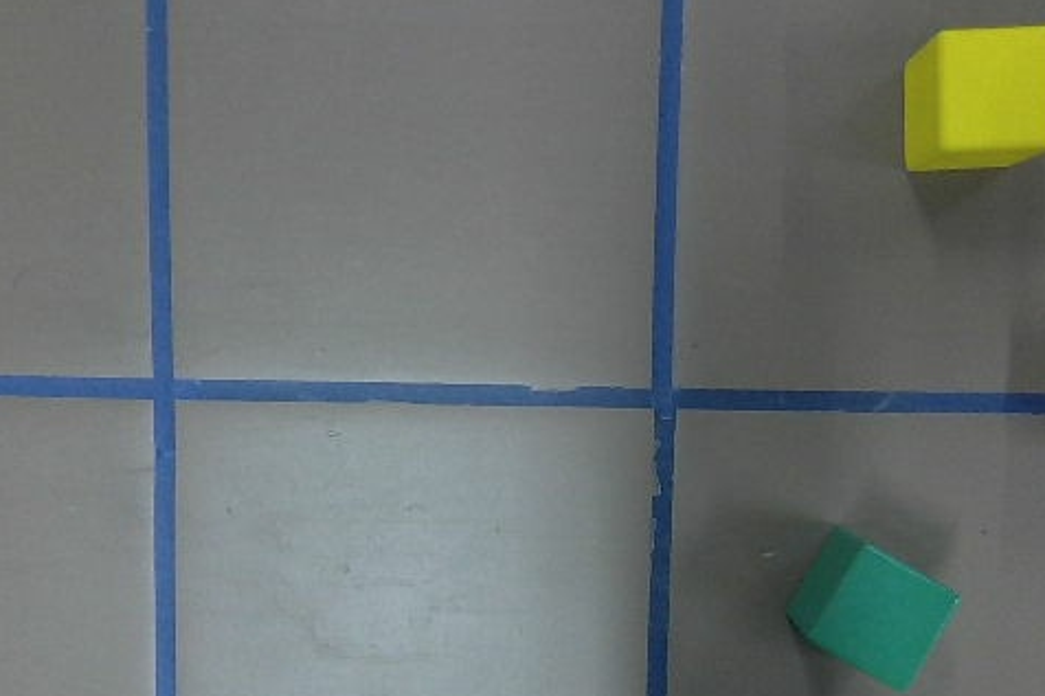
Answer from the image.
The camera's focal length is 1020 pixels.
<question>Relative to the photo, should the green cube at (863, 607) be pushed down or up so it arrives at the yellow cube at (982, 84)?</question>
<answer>up</answer>
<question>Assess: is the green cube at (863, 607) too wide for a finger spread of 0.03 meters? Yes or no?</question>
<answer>Yes.</answer>
